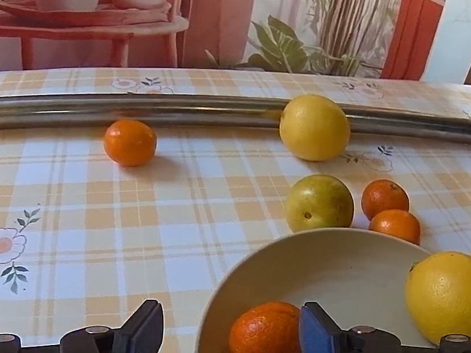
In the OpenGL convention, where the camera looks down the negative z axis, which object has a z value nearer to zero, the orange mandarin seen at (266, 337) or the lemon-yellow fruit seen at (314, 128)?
the orange mandarin
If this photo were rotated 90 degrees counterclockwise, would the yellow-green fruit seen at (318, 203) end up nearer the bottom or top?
top
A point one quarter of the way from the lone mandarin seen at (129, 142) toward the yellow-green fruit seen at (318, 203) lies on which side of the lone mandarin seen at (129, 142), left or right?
right
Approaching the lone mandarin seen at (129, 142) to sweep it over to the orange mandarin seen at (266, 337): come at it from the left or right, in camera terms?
left
